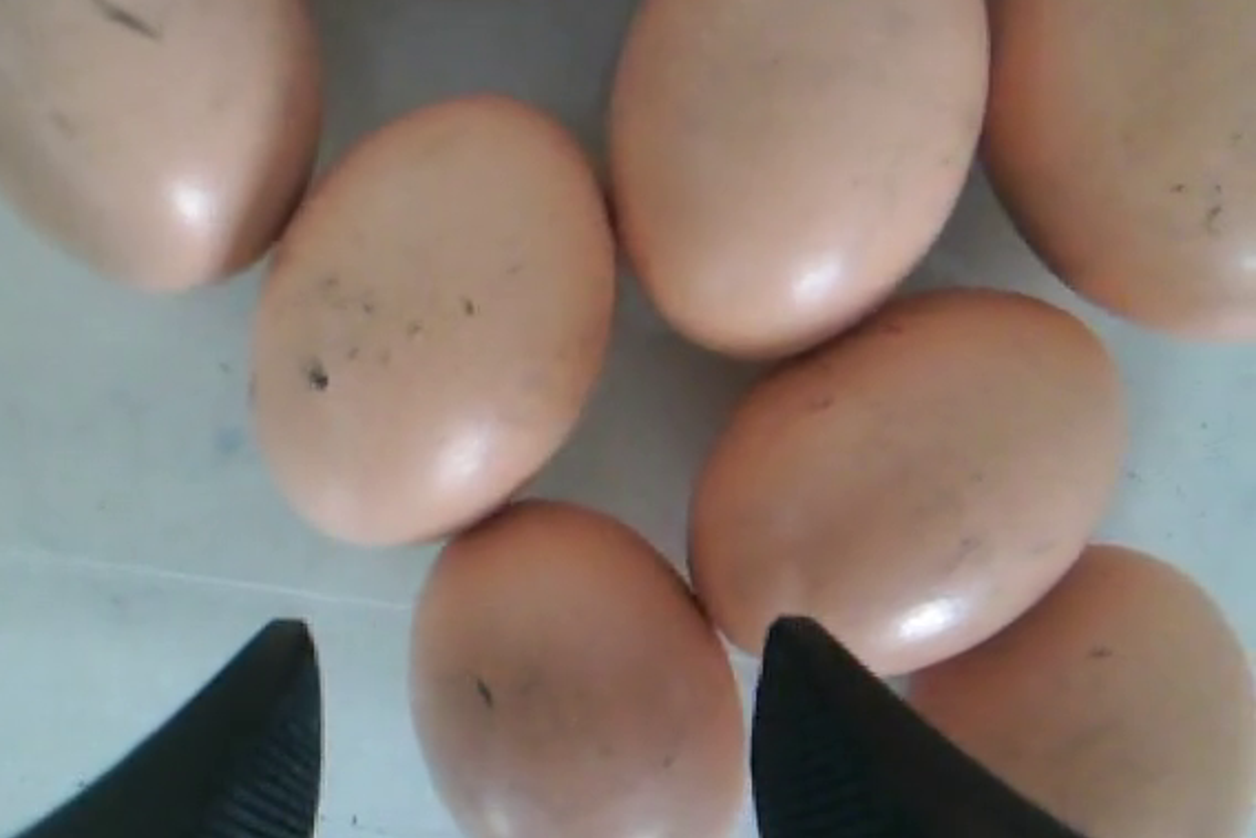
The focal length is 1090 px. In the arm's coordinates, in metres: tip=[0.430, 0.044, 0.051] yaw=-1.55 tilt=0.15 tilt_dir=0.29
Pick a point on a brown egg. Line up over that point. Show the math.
Brown egg: at (576, 697)
Going straight down, the gripper lands at: (542, 661)
Offset right in the picture ~ 0.005 m
Offset up in the picture ~ -0.004 m
Picture right, in the arm's axes = (cos(yaw), sin(yaw)) = (cos(-1.55), sin(-1.55)) = (0.021, -1.000)
Picture up, in the arm's axes = (-sin(yaw), cos(yaw)) = (1.000, 0.021)
Move = offset right * picture right + offset up * picture up = 0.005 * (0.021, -1.000) + (-0.004) * (1.000, 0.021) = (-0.004, -0.005) m
Goal = tip + move = (0.430, 0.044) + (-0.004, -0.005) = (0.426, 0.039) m
Distance to move = sqrt((-0.004)**2 + (-0.005)**2) = 0.006 m
Already lined up (within 0.02 m)? 0.006 < 0.02, so yes
